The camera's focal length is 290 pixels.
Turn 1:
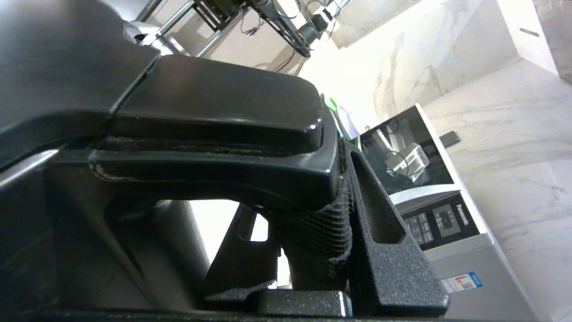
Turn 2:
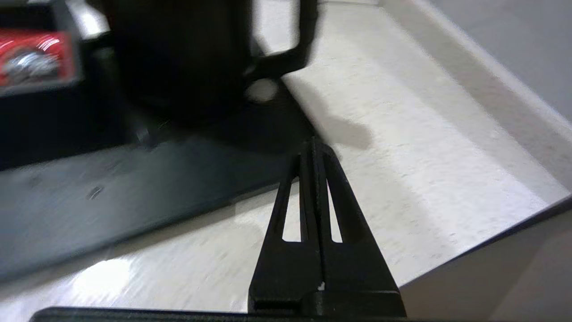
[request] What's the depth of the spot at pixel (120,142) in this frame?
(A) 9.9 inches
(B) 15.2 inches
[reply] A
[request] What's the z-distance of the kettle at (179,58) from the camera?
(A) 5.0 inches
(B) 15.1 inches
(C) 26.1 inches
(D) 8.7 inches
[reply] D
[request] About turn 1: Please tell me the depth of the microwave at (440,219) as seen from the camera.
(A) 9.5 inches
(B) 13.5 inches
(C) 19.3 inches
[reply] C
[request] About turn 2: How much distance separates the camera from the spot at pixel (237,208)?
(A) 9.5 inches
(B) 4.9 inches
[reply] A
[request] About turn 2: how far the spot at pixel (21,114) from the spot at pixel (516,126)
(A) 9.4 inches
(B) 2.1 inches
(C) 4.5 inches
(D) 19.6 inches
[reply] D
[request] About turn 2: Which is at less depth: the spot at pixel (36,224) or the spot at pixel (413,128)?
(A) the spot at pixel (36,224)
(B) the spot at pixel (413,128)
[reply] A
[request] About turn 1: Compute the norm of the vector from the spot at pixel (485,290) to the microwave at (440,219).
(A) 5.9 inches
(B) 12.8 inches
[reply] A
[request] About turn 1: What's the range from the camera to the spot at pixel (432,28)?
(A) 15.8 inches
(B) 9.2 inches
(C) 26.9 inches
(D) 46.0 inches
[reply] D
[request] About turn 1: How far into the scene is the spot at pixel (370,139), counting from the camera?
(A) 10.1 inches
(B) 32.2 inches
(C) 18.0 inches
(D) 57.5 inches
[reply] B
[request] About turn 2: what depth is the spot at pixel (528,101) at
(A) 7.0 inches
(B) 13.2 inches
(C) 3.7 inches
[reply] B
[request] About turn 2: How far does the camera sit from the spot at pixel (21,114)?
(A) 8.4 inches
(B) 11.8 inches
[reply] A
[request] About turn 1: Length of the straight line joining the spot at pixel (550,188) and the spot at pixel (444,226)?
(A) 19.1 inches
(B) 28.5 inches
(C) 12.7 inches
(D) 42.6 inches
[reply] A
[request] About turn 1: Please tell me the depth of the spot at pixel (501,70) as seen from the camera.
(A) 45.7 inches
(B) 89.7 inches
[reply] A
